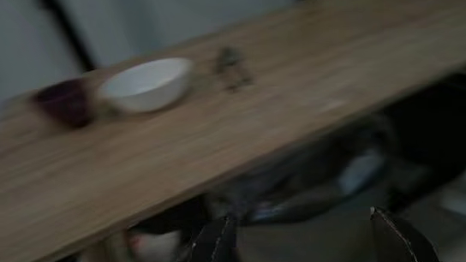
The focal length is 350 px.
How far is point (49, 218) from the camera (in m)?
0.436
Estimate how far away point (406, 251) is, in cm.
8.5
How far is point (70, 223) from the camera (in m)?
0.422
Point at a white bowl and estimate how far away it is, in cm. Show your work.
Location: (164, 85)
Endpoints: (108, 100), (190, 73)
Size in the image = √((190 − 108)² + (100 − 73)²) = 86 px
Real size ≈ 14.1 cm
Depth = focal length × real size / size in the image = 350 × 14.1 / 86 = 57.4 cm
